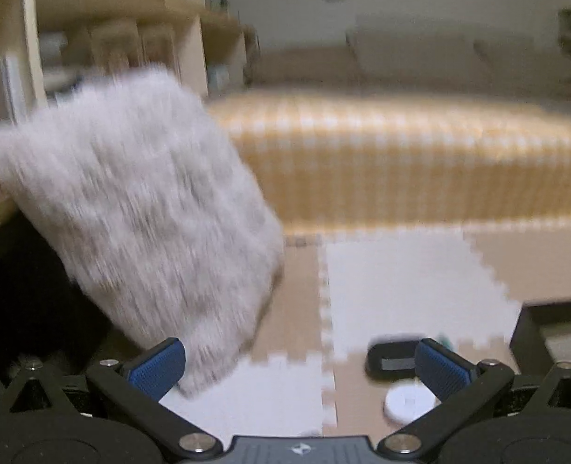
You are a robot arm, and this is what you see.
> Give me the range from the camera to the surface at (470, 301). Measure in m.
Estimated at 0.452 m.
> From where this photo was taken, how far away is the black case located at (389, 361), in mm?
About 348 mm from the camera.
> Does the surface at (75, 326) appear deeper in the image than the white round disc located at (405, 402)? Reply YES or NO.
YES
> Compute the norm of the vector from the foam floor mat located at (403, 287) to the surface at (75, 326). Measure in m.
Close to 0.476 m.
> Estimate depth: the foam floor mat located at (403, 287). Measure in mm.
Its depth is about 501 mm.
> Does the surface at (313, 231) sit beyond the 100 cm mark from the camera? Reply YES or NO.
NO
